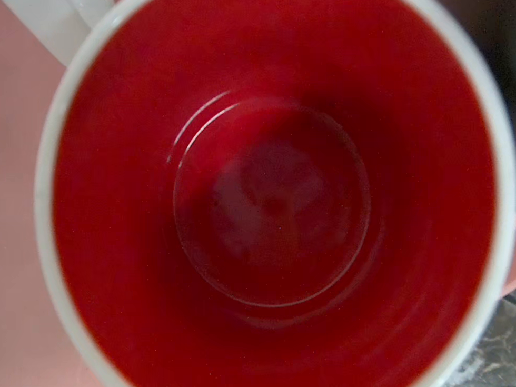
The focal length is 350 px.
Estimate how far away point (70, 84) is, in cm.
6.6
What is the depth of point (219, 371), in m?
0.08
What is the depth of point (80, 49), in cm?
6.6
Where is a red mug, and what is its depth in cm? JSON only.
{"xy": [278, 179], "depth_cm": 12.8}
